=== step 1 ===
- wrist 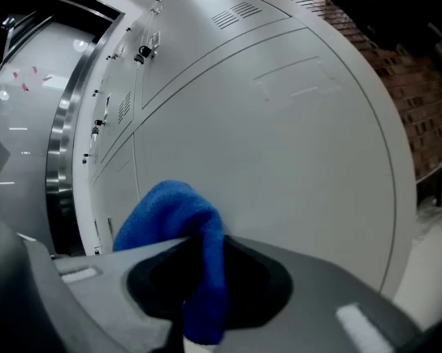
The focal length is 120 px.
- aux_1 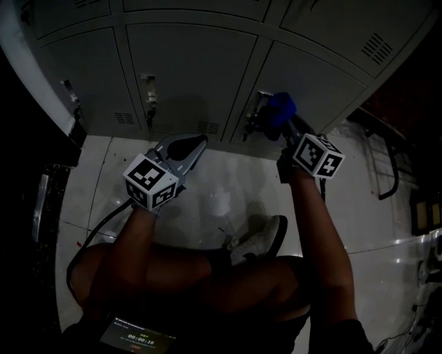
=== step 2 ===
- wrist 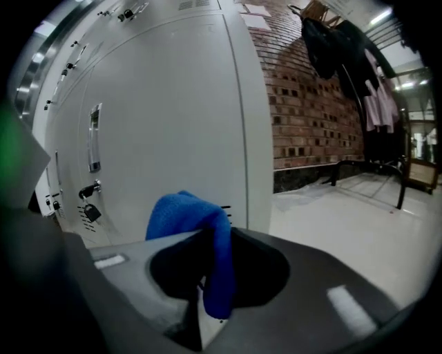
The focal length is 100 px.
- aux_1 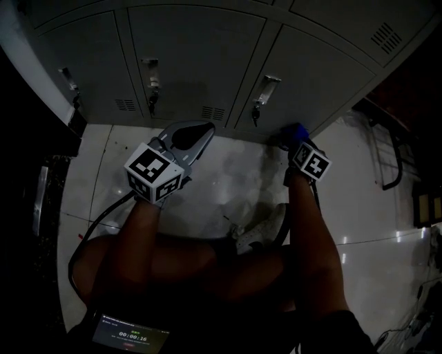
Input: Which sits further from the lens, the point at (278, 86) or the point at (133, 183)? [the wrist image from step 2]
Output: the point at (278, 86)
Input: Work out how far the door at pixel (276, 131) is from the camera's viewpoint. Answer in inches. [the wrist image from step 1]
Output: That's 3.7 inches.
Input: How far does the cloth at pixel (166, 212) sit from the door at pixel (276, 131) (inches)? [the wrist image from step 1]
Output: Around 4.4 inches.
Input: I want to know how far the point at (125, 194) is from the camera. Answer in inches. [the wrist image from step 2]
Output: Its depth is about 4.5 inches.
